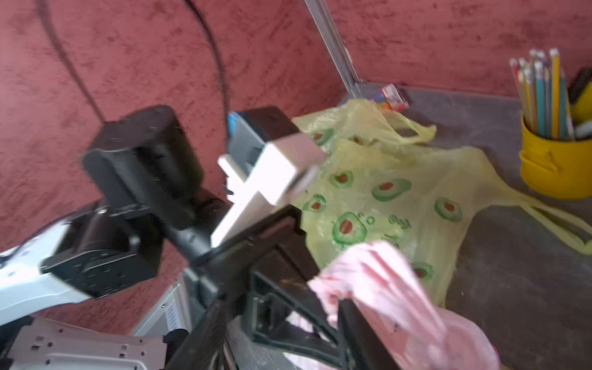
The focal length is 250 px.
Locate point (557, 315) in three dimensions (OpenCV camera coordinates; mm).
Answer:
(311, 145, 338)

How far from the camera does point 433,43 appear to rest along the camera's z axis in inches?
21.96

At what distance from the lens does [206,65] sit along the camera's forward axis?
22.80 inches

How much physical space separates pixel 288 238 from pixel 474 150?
42.4 cm

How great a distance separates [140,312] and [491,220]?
857 millimetres

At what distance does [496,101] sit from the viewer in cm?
53.0

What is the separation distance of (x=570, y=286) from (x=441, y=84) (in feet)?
1.460

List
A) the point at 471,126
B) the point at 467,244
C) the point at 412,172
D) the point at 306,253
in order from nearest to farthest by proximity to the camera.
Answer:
the point at 306,253, the point at 467,244, the point at 412,172, the point at 471,126

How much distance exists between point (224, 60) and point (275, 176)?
577 mm

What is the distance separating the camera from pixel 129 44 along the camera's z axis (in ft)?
1.581

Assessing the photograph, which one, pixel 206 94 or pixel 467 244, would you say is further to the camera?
pixel 206 94

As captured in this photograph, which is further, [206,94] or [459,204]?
[206,94]

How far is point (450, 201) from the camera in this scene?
42.2 centimetres

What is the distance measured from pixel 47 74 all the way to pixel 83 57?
68 millimetres

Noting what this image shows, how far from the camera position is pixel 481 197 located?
0.410 metres

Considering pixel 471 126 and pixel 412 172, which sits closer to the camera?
pixel 412 172

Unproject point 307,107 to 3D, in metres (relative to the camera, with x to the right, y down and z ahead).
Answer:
(0.033, -0.228, 0.792)

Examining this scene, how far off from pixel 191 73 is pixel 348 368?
625 mm

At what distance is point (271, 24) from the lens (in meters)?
0.633

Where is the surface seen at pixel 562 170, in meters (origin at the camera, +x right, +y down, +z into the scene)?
(0.341, -0.019, 0.354)

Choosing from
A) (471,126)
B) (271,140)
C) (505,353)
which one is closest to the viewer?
(271,140)

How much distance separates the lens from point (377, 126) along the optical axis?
1.795 feet

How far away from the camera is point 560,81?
0.318 m
